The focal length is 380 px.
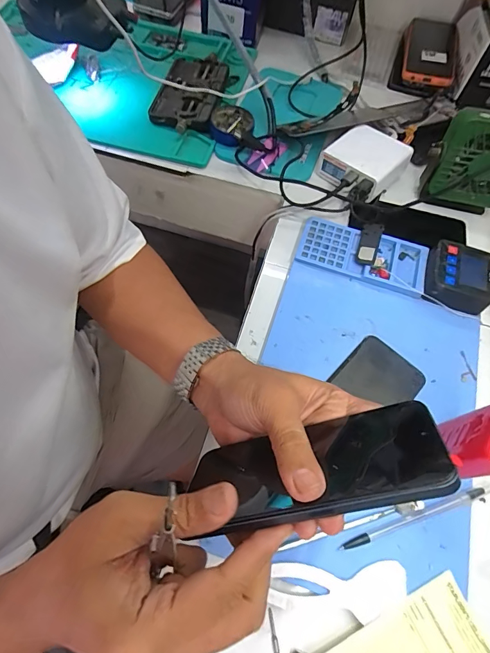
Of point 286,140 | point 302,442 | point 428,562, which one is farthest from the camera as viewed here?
point 286,140

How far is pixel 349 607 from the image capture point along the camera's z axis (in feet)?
0.970

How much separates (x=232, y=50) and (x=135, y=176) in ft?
0.934

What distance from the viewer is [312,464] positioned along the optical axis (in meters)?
0.211

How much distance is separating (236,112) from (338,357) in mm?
373

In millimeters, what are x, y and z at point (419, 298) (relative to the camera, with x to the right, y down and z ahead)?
(197, -31, 428)

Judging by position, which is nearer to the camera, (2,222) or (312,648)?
(2,222)

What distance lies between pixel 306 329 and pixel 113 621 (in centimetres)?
29.5

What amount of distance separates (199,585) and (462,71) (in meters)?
0.733

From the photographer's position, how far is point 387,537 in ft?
1.052

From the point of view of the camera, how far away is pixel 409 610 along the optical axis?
11.76 inches

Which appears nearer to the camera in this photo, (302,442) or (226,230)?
(302,442)

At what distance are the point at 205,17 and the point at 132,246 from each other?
466 mm

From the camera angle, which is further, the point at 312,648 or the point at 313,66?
the point at 313,66

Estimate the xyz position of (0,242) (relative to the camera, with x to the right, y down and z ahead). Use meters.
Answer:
(-0.147, -0.051, 0.225)

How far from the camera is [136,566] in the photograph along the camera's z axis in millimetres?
191

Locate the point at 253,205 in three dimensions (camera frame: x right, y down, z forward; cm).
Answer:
(1.2, -16.5, 51.7)

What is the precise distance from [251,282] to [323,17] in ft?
1.489

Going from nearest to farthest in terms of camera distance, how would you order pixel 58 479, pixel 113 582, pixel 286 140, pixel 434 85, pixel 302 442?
pixel 113 582 → pixel 302 442 → pixel 58 479 → pixel 286 140 → pixel 434 85

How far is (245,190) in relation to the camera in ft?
1.640

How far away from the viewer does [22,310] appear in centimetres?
25.4

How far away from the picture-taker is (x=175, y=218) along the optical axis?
23.21 inches

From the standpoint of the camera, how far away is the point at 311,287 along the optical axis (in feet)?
1.384
